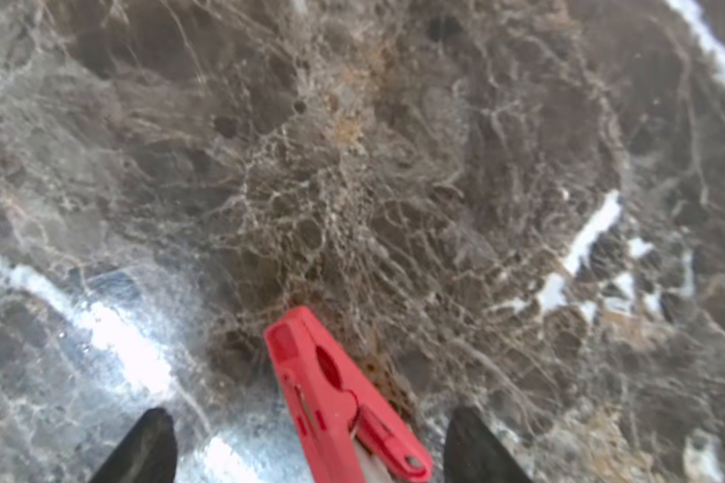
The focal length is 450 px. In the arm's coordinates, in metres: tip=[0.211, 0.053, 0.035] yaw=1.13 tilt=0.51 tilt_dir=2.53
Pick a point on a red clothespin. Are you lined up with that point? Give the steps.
Red clothespin: at (340, 427)
Where the gripper would land: (302, 406)
Gap right in the image ≈ 0.009 m
Gap up in the image ≈ -0.003 m
Image right, in the arm's axes = (cos(yaw), sin(yaw)) = (cos(1.13), sin(1.13)) = (0.427, 0.904)
Image up, in the arm's axes = (-sin(yaw), cos(yaw)) = (-0.904, 0.427)
Move = gap right · image right + gap up · image up = 0.009 · (0.427, 0.904) + (-0.003) · (-0.904, 0.427) = (0.007, 0.007) m
Target = tip + move = (0.211, 0.053) + (0.007, 0.007) = (0.218, 0.060) m
Distance to move = √(0.007² + 0.007²) = 0.010 m
Lined up (within 0.02 m)? 0.010 < 0.02, so yes
